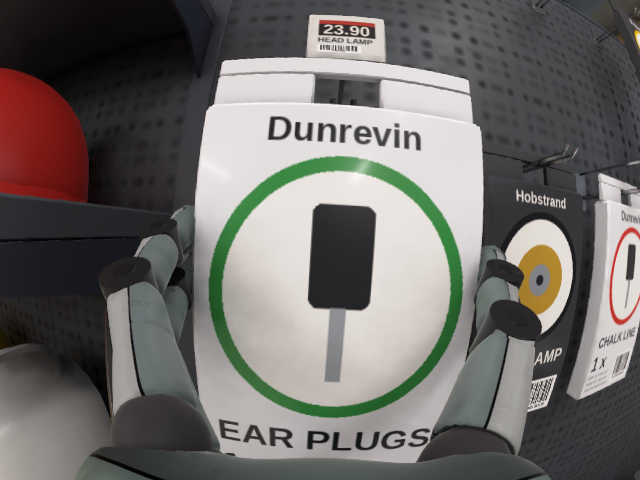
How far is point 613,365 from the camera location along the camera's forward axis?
0.631 ft

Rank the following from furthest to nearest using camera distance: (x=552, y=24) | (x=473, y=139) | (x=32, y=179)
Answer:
1. (x=552, y=24)
2. (x=32, y=179)
3. (x=473, y=139)

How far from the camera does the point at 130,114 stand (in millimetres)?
294

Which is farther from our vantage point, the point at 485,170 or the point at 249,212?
the point at 485,170

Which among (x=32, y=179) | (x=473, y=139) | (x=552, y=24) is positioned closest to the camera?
(x=473, y=139)

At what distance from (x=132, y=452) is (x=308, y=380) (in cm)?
9.7

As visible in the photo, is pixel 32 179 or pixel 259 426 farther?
pixel 32 179

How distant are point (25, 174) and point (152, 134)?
0.182 meters

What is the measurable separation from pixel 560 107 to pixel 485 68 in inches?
5.60

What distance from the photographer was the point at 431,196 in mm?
112

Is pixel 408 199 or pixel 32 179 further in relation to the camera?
pixel 32 179

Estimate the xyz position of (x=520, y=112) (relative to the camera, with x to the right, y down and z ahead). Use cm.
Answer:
(26.6, -16.9, 28.5)

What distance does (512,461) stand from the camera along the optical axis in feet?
0.093

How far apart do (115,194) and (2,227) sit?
248mm

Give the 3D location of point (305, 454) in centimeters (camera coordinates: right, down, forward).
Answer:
(-0.7, 10.9, 11.6)

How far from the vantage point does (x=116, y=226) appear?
7.07 inches

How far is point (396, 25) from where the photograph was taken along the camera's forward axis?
0.937ft

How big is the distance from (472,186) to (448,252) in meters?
0.032

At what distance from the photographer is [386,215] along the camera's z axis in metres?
0.113

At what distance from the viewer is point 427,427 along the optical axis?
115mm

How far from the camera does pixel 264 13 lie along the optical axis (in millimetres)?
288

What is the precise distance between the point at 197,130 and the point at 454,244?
294 millimetres

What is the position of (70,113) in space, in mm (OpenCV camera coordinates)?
(-251, -127, 187)
